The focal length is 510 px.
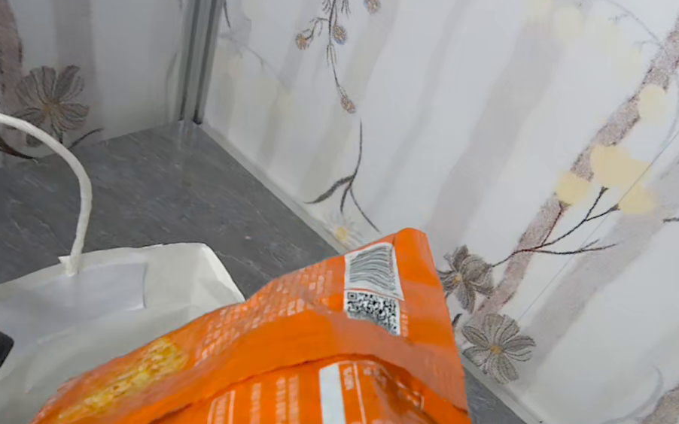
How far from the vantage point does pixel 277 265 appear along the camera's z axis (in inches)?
27.82

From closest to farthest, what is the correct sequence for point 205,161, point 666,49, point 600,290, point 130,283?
point 130,283 → point 666,49 → point 600,290 → point 205,161

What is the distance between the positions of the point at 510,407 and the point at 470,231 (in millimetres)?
248

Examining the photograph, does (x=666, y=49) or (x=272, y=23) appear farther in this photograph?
(x=272, y=23)

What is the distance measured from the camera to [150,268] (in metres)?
0.325

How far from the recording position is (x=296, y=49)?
75.1cm

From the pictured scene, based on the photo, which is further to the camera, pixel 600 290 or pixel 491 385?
pixel 491 385

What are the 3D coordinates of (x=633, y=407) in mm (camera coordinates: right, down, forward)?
(384, 238, 597)

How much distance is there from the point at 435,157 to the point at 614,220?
23.4 cm

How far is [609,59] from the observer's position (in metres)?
0.515

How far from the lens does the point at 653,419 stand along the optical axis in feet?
1.916

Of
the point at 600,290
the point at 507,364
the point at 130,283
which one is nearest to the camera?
the point at 130,283

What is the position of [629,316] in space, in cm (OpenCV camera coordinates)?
(35.6, 11.9, 57.2)

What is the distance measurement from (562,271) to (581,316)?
62 millimetres

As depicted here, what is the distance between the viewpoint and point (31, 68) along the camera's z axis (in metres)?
0.690

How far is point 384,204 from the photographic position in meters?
0.742

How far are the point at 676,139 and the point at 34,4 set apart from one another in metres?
0.710

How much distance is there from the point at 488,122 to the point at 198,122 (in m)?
0.499

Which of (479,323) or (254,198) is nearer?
(479,323)

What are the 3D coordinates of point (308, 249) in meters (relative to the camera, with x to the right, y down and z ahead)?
(-0.039, 0.053, 0.748)

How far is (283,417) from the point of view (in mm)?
98

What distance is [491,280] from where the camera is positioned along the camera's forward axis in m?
0.672

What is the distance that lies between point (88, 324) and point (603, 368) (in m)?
0.581
